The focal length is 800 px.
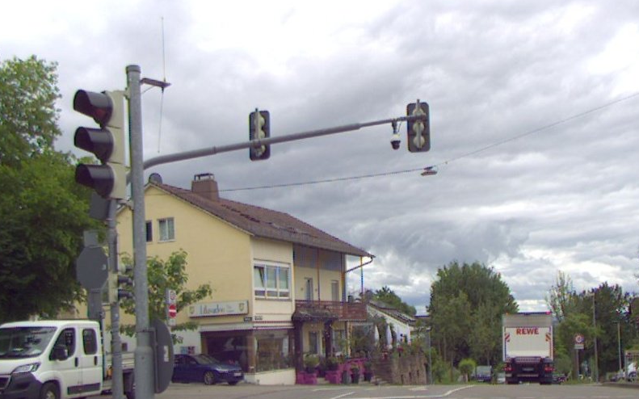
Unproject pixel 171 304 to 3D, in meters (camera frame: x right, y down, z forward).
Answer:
(-6.61, 4.49, 34.90)

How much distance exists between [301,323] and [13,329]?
91.6 feet

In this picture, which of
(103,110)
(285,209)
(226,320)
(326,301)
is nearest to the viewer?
(103,110)

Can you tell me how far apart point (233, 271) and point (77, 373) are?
1989cm

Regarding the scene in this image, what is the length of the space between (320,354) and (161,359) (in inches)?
1557

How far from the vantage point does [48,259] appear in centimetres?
2178

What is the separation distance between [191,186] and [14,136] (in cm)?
2094

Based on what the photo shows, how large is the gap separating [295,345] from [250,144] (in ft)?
88.0

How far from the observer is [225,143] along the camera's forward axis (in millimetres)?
16379

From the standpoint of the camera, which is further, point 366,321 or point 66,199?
point 366,321

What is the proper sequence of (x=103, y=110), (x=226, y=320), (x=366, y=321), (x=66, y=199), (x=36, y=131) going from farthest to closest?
1. (x=366, y=321)
2. (x=226, y=320)
3. (x=36, y=131)
4. (x=66, y=199)
5. (x=103, y=110)

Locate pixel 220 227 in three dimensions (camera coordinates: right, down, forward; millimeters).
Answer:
(-4981, 1375, 39548)

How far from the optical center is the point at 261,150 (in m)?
16.6

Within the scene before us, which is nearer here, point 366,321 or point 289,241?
point 289,241

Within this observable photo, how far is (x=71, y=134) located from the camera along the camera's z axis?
6.40m

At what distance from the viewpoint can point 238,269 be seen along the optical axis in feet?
127

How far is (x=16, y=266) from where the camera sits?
21.8 m

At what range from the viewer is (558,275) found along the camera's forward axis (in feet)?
214

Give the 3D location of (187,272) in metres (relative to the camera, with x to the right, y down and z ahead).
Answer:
(-6.71, 3.57, 40.06)

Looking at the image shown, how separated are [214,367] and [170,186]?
10.2 meters

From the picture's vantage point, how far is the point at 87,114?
637 cm

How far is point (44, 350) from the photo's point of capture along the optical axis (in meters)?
18.1
